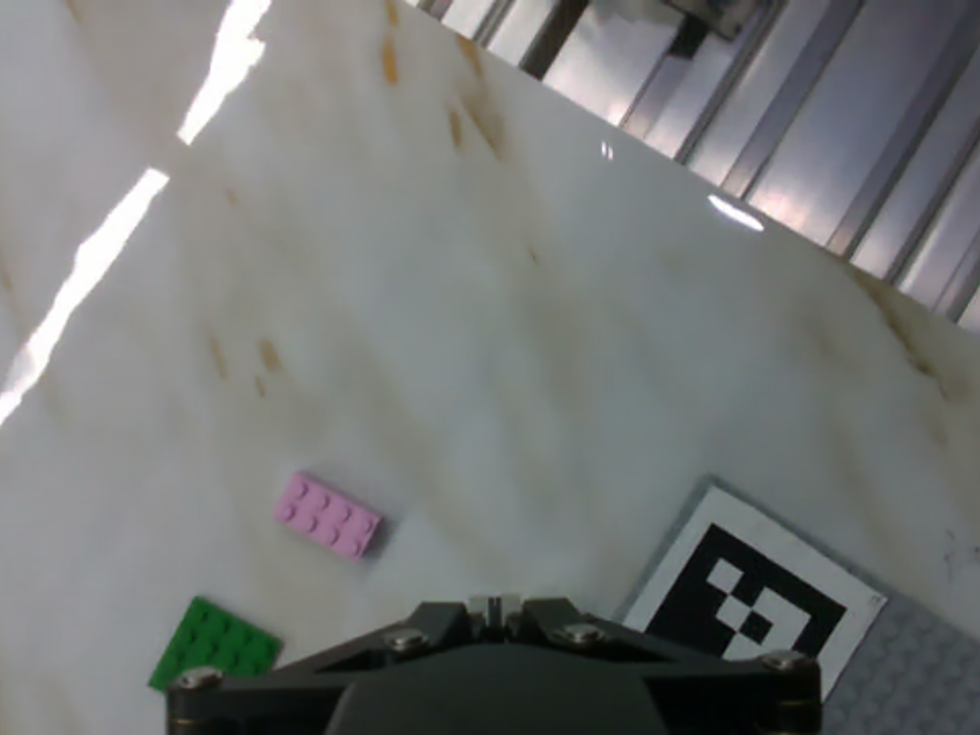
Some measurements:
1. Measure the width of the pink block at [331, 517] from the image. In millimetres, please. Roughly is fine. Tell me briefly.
Close to 17 mm.
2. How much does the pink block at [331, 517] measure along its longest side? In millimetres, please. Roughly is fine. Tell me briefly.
Roughly 31 mm at its longest.
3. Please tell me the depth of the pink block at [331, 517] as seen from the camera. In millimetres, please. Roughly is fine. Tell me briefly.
It's about 294 mm away.
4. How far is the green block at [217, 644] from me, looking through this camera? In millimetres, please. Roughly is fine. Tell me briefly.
Close to 299 mm.
